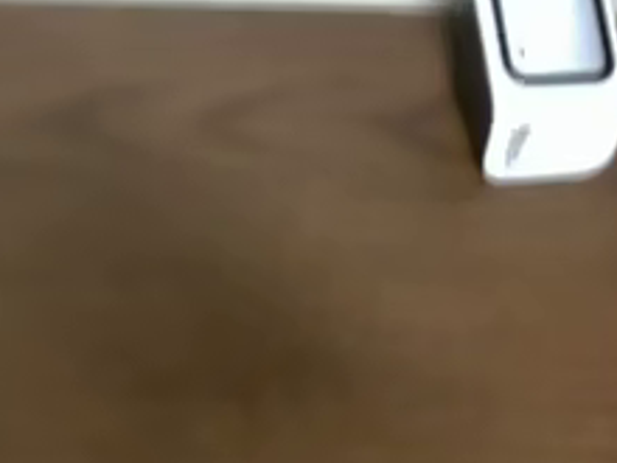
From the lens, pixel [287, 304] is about 49.9 centimeters away.
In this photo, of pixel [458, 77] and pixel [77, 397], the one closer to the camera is pixel [77, 397].
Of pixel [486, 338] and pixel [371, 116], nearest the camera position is pixel [486, 338].
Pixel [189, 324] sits 48.7 centimeters from the camera.
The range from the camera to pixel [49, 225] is 51.2 centimeters.
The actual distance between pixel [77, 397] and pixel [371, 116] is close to 25.0 centimeters.
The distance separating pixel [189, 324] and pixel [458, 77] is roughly 25.2 centimeters.
